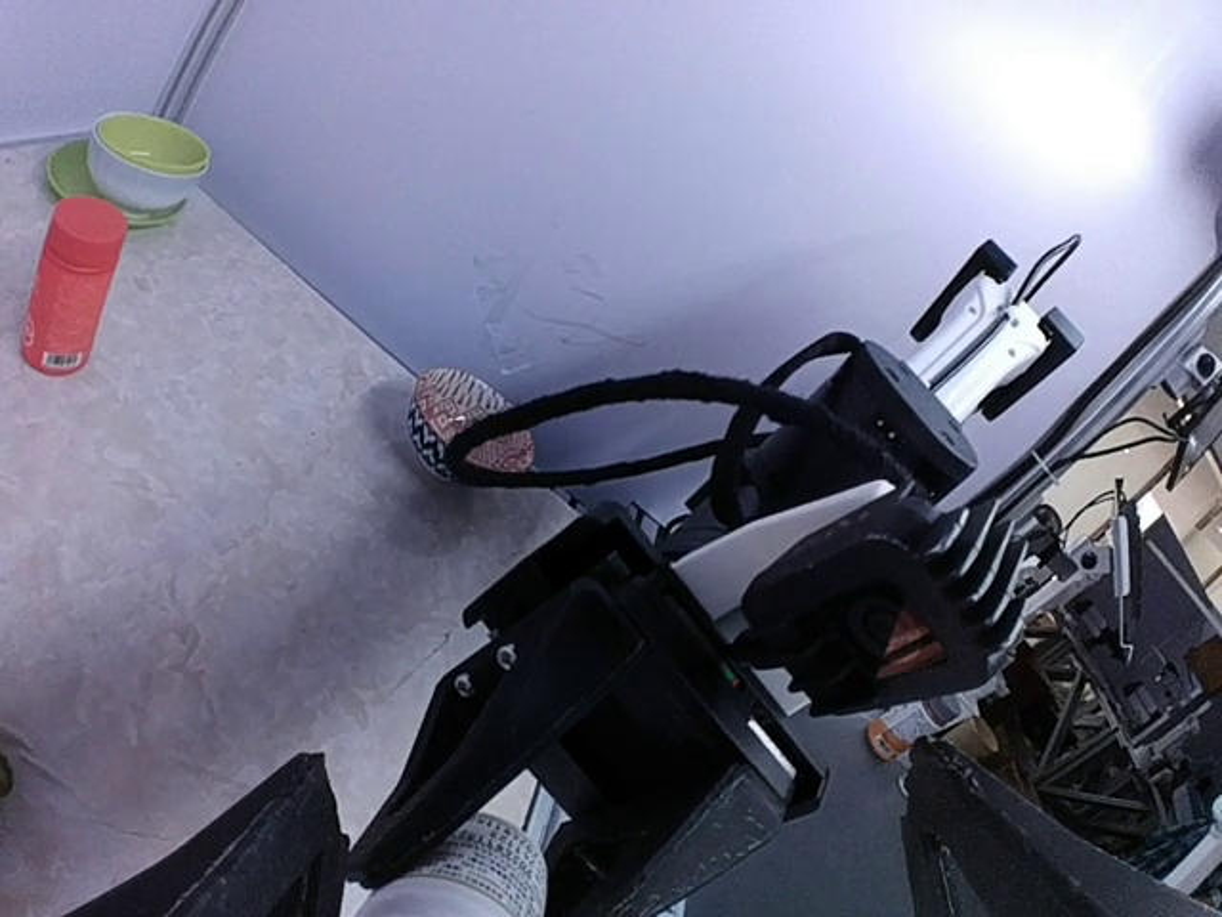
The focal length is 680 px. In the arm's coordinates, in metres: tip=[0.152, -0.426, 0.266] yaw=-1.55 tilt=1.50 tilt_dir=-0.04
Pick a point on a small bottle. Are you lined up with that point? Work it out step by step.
Small bottle: at (86, 234)
Where the gripper would land if it went straight down: (499, 863)
Error right in the picture ~ -0.268 m
Error up in the picture ~ 0.260 m
Picture right, in the arm's axes = (cos(yaw), sin(yaw)) = (cos(-1.55), sin(-1.55)) = (0.021, -1.000)
Picture up, in the arm's axes = (-sin(yaw), cos(yaw)) = (1.000, 0.021)
Move = error right * picture right + error up * picture up = -0.268 * (0.021, -1.000) + 0.260 * (1.000, 0.021) = (0.254, 0.273) m
Target = tip + move = (0.152, -0.426) + (0.254, 0.273) = (0.406, -0.153) m
Distance to move = sqrt(0.254**2 + 0.273**2) = 0.373 m
Lined up (within 0.02 m)? 0.373 >= 0.02, so no
